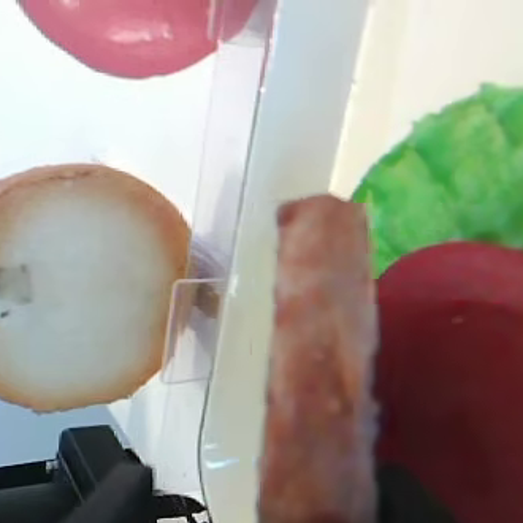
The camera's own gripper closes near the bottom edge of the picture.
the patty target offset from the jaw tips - right: 0.8 centimeters, then up: 1.7 centimeters, then back: 1.3 centimeters
